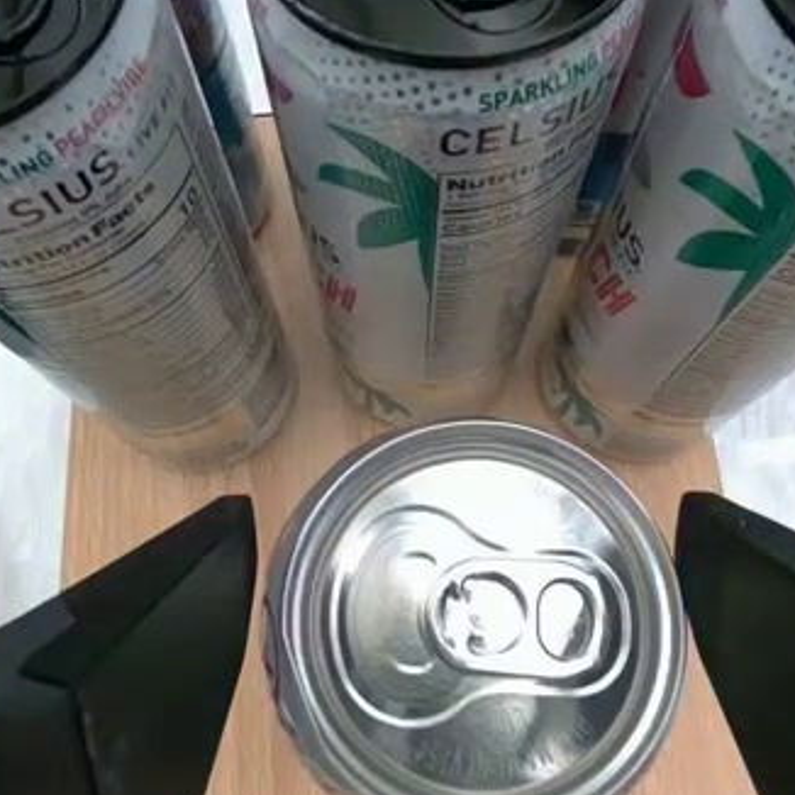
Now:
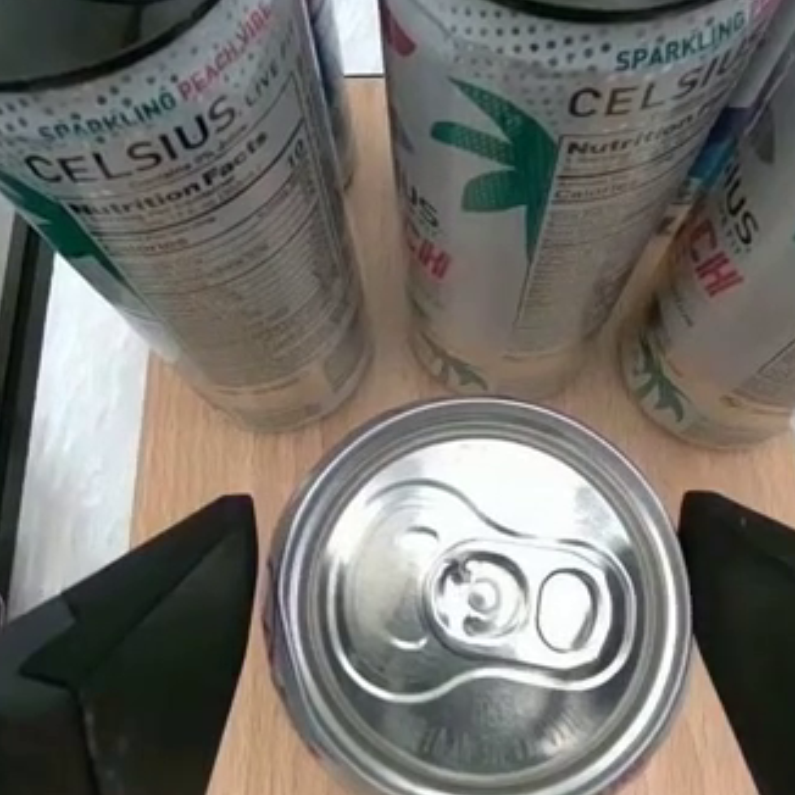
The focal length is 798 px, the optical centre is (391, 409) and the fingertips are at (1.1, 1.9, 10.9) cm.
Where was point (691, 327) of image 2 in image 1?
[598, 346]
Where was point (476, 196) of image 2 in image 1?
[370, 233]
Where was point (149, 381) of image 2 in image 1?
[74, 431]
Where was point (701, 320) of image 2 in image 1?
[605, 339]
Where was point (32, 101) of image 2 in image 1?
out of view
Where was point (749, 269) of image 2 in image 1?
[642, 289]
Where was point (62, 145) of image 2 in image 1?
out of view
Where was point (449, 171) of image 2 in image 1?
[342, 211]
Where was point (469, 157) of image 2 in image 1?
[357, 197]
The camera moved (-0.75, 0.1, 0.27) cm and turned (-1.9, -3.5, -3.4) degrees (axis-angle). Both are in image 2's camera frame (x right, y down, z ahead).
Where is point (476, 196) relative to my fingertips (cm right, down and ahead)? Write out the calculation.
Match in image 1: (370, 233)
Lens distortion: small
Corrected for the turn = (370, 233) rotated by (1.9, 3.5, 3.4) degrees = (430, 205)
Disparity in x = 430 - 476 = -46 px
Pixels from centre = 430 - 391 = 39 px
Depth = (focal length * move right - pixels from centre * move ahead) / disparity = (798 * (-0.75) - 39 * 0.27) / (-46) = (-598.5 - 10.53) / (-46) = -609.03 / (-46) = 13.2 cm
Right of the camera = (x - centre x) * depth / focal length = (476 - 391) * 13.2 / 798 = 1.4 cm
Down from the camera = (y - centre y) * depth / focal length = (196 - 409) * 13.2 / 798 = -3.5 cm
From the fingertips = (right, down, depth) - fingertips = (1.4, -3.5, 13.2) - (1.1, 1.9, 10.9) = (0.3, -5.4, 2.3) cm
Between the fingers? no
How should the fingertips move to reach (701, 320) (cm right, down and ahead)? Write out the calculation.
Match in image 1: (605, 339)
Lens distortion: small
Corrected for the turn = (605, 339) rotated by (1.9, 3.5, 3.4) degrees = (664, 325)
Disparity in x = 664 - 701 = -37 px
Pixels from centre = 664 - 391 = 273 px
Depth = (focal length * move right - pixels from centre * move ahead) / disparity = (798 * (-0.75) - 273 * 0.27) / (-37) = (-598.5 - 73.71) / (-37) = -672.21 / (-37) = 18.2 cm
Right of the camera = (x - centre x) * depth / focal length = (701 - 391) * 18.2 / 798 = 7.1 cm
Down from the camera = (y - centre y) * depth / focal length = (320 - 409) * 18.2 / 798 = -2.0 cm
From the fingertips = (right, down, depth) - fingertips = (7.1, -2.0, 18.2) - (1.1, 1.9, 10.9) = (6.0, -3.9, 7.3) cm
Between the fingers? no
